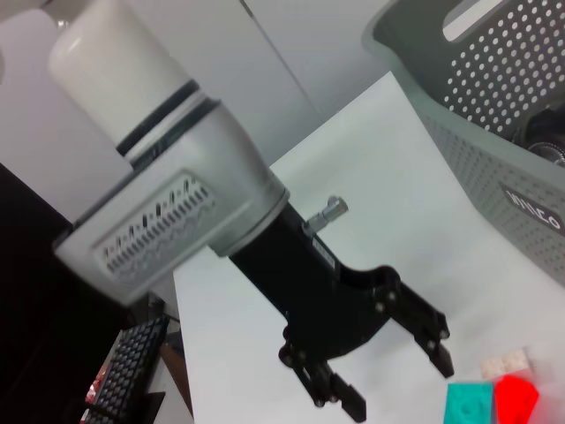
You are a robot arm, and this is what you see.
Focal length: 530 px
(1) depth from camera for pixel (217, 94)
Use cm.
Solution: 80
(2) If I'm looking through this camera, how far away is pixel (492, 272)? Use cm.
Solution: 43
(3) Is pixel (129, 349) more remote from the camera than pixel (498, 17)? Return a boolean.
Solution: true
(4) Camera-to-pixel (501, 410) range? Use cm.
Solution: 34
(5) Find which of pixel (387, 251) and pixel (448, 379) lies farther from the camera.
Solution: pixel (387, 251)
